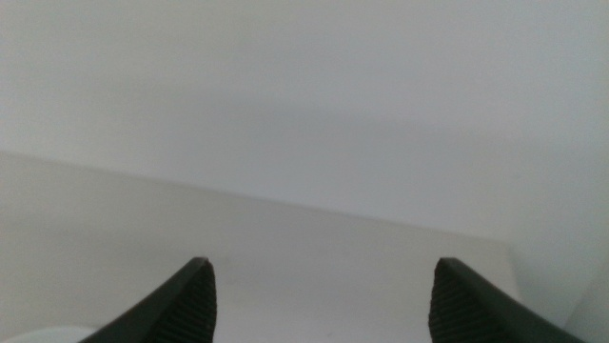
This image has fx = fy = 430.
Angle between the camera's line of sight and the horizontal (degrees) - 35°
